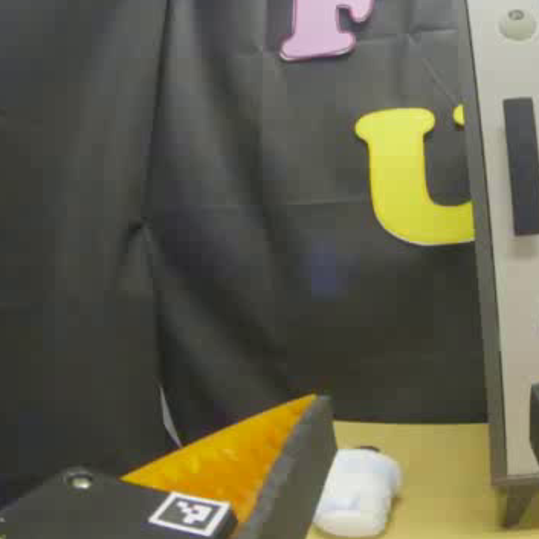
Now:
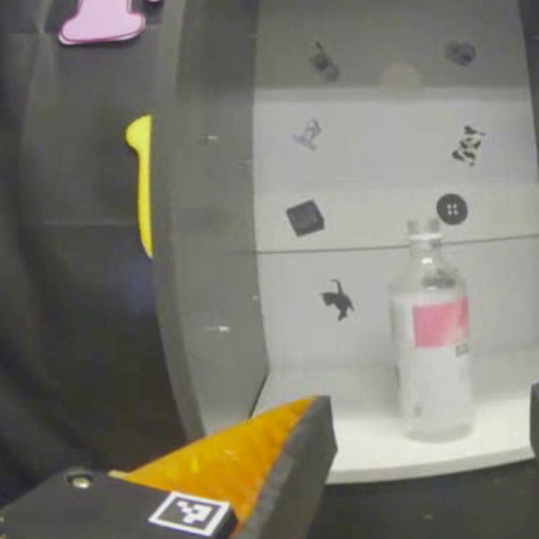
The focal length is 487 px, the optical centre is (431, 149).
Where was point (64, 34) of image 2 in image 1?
[284, 52]
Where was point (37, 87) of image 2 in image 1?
[267, 96]
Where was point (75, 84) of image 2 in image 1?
[301, 92]
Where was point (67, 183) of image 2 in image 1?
[307, 170]
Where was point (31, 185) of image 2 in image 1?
[272, 173]
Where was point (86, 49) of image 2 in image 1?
[306, 63]
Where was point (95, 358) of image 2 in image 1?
[327, 308]
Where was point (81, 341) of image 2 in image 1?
[316, 295]
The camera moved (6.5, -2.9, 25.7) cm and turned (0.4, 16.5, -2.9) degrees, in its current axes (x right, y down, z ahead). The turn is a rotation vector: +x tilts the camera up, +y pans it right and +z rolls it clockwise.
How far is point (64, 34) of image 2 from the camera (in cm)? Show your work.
In image 1: (284, 52)
Lens distortion: too large to triangulate
Estimated depth ~ 73.0 cm
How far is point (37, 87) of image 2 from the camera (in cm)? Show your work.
In image 1: (267, 96)
Lens distortion: too large to triangulate
Estimated depth ~ 69.2 cm
